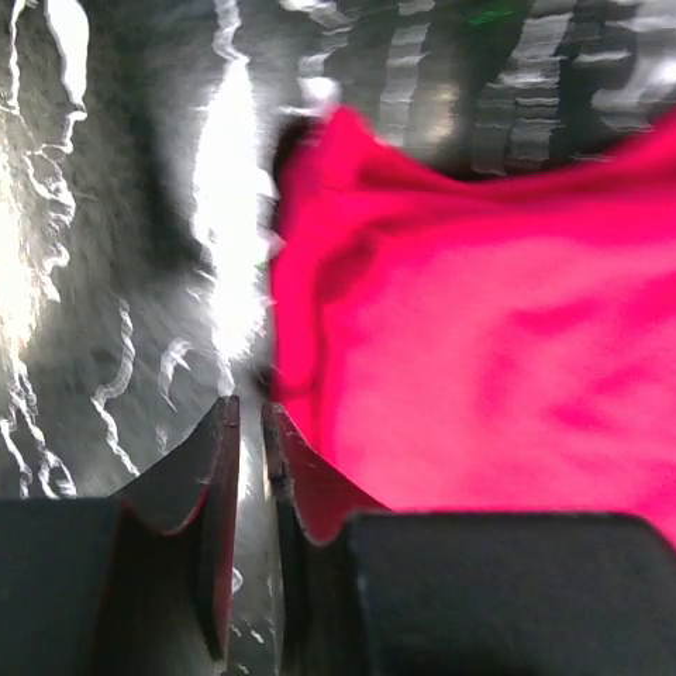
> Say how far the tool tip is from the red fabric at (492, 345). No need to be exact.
The gap is 0.09 meters.
